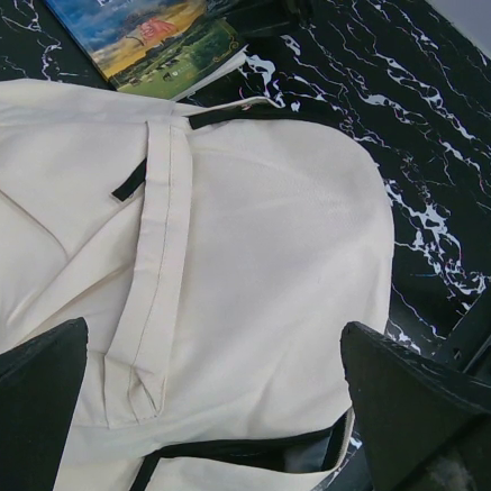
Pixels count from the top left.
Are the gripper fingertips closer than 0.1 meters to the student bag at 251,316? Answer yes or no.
No
